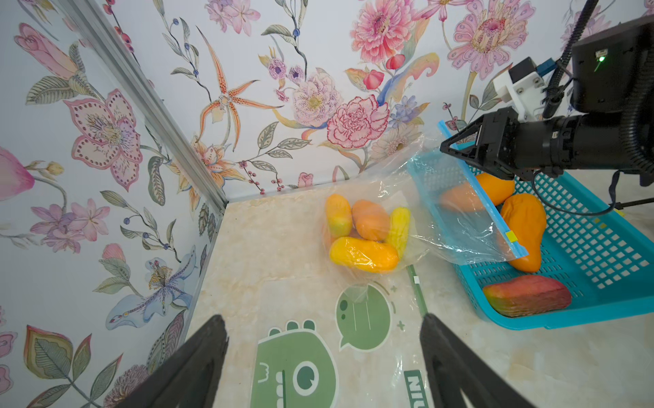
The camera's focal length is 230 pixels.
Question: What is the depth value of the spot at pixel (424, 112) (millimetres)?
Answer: 558

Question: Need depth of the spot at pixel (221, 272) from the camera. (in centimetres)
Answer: 54

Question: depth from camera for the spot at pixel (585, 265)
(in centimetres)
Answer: 40

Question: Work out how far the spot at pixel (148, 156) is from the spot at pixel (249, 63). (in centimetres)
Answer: 29

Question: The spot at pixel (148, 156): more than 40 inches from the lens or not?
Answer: no

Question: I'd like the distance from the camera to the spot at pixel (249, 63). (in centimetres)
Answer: 46

